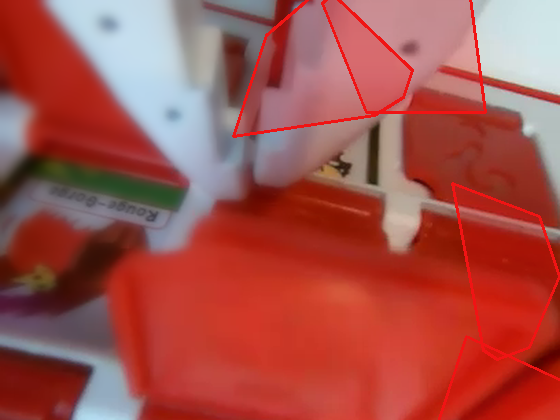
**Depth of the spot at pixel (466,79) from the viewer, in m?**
0.115

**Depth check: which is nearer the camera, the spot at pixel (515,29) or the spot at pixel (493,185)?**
spot at pixel (493,185)

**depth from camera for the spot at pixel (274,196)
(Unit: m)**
0.076

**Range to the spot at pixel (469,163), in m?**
0.091

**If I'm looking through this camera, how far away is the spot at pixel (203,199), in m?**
0.074

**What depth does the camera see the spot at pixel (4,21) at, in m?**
0.063

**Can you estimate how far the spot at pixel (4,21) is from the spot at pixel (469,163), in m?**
0.078

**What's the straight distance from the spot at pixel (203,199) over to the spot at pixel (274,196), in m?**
0.011

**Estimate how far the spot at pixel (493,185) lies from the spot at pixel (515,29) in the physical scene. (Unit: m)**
0.062

